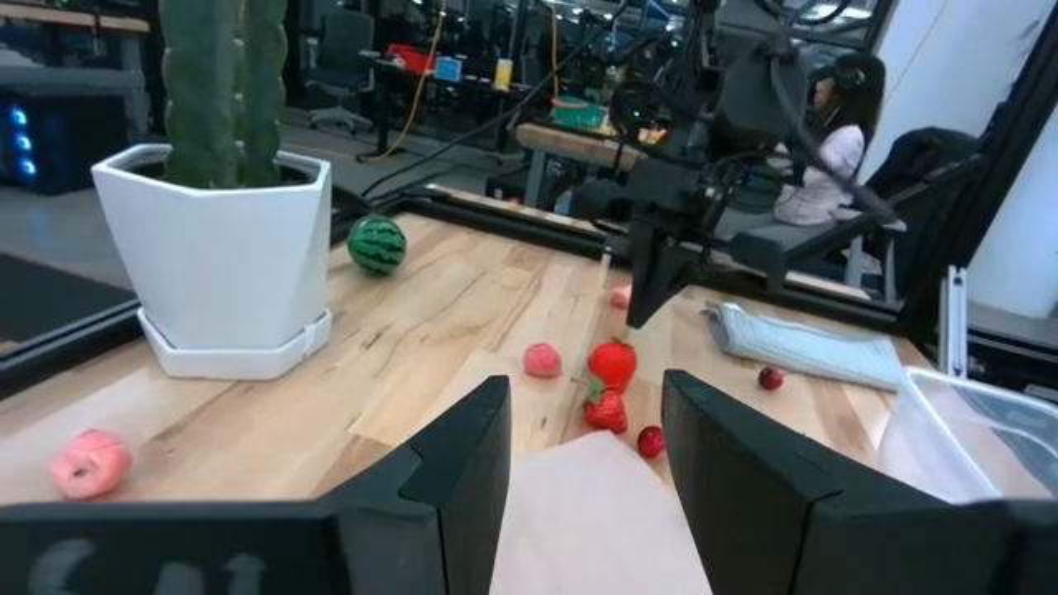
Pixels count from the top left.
The cloth near (843, 356) stays where it is. Does the green striped ball need to be moved left or right to reach it?
Right
Is the white pot near (222, 248) positioned on the right or on the left of the cloth near (843, 356), as seen in the image?
Left
In camera depth, does carrying the green striped ball to the white pot near (222, 248) take it farther from the lens or closer to the lens?
Closer
Can you tell me if the green striped ball is too wide for a gripper that opens to 5 cm? Yes or no?
Yes
The cloth near (843, 356) doesn't move, so does the white pot near (222, 248) have to travel farther from the camera or closer to the camera to get to it?
Farther
To get to the cloth near (843, 356), what vertical direction in the photo does the green striped ball need to move in?
Down
In the image, to move the white pot near (222, 248) to the cloth near (843, 356), is the direction down or up?
Down
